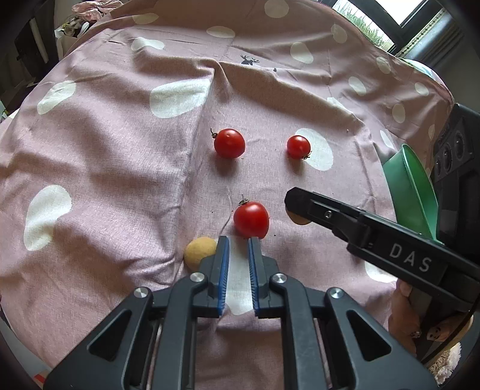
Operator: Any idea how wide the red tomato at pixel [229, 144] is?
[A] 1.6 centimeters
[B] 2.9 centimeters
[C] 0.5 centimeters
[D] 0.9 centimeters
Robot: B
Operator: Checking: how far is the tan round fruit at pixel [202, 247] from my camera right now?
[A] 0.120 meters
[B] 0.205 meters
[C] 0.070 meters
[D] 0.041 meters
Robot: A
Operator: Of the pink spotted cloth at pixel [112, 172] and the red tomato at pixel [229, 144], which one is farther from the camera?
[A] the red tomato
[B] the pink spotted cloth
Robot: A
